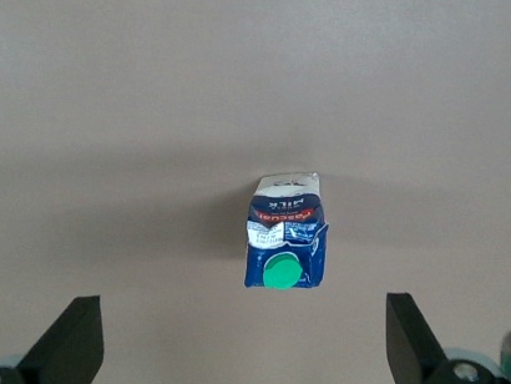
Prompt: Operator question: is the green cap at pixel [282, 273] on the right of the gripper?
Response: Yep

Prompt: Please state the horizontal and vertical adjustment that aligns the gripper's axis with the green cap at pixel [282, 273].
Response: Move 2 cm to the right and 10 cm down.

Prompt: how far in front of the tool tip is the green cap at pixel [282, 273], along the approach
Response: Looks like 24 cm.

